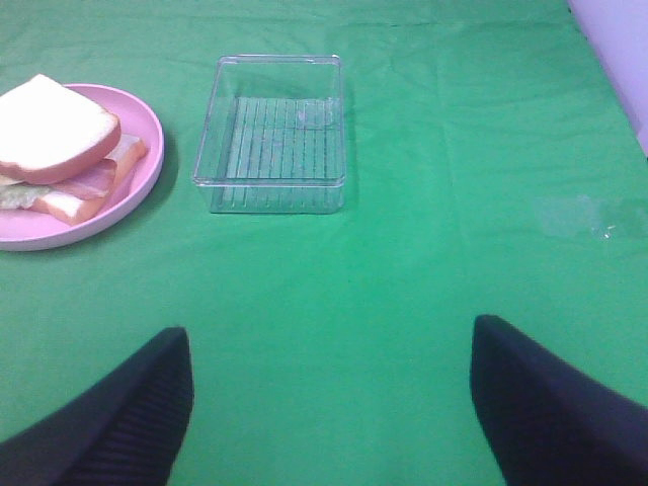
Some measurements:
Camera distance of the surface at (398, 159), in meters? A rough figure will do.
0.51

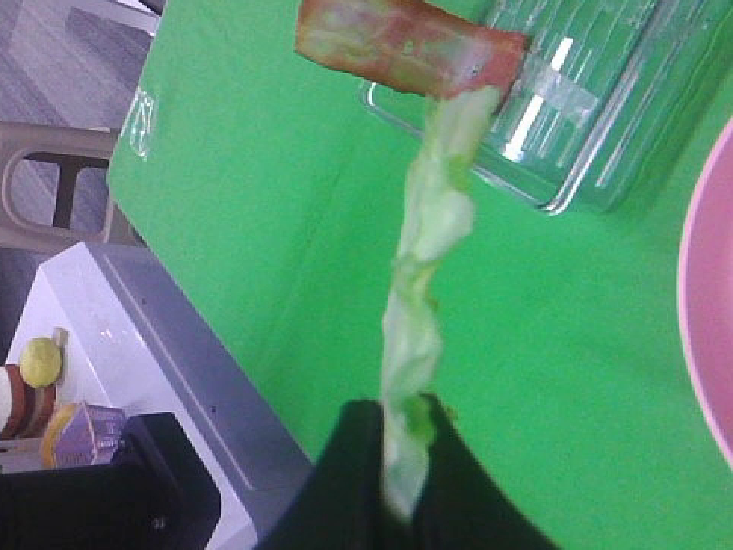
Camera distance of the surface at (319, 20), in meters? A rough figure will do.
0.35

